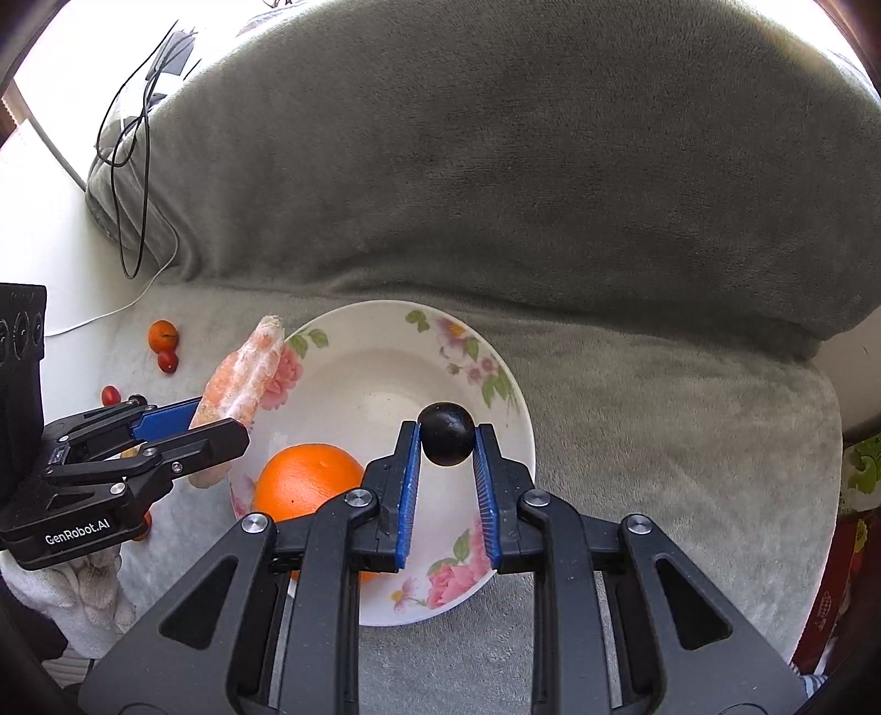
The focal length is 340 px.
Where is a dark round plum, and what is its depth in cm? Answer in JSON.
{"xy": [446, 434], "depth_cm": 11.5}
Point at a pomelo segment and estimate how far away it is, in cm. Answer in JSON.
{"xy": [241, 379], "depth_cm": 14.0}
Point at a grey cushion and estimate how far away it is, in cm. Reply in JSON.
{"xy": [495, 164], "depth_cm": 13.8}
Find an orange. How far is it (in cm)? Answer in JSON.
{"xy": [309, 484], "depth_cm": 12.7}
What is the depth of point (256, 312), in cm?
25.9
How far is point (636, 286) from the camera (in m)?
0.168
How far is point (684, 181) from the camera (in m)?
0.106
